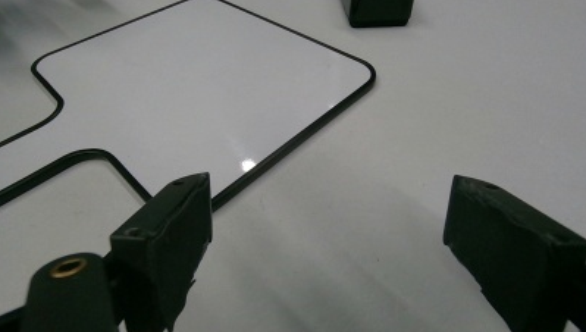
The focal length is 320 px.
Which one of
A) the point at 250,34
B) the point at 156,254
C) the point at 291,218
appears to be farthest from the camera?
the point at 250,34

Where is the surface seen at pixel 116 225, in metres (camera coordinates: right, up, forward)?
(-0.082, -0.028, 0.149)

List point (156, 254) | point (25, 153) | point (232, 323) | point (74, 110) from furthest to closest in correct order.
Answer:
point (74, 110) > point (25, 153) > point (232, 323) > point (156, 254)

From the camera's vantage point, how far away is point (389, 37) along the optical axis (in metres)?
0.249

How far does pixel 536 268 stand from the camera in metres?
0.064

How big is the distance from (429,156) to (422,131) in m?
0.019

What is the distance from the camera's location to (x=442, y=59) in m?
0.226

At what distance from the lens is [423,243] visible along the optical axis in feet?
0.448

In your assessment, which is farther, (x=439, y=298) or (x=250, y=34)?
(x=250, y=34)

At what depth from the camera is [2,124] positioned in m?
0.199

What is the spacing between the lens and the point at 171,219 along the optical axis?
0.070 meters

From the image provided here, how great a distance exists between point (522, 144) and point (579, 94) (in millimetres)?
69

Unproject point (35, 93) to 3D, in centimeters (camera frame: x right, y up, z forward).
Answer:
(-17.6, 5.0, 21.9)

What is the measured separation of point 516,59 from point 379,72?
10.0 cm

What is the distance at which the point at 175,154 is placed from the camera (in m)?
0.172

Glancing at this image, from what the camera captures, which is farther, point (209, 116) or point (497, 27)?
point (497, 27)

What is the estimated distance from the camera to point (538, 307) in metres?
0.065

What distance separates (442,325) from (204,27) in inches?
10.27

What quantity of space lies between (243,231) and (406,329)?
7.6 centimetres

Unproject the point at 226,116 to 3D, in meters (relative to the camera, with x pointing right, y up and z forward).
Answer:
(-0.039, 0.029, 0.191)

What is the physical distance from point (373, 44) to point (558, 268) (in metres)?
0.212

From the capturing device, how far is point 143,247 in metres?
0.062

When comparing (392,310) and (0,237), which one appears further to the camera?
(0,237)
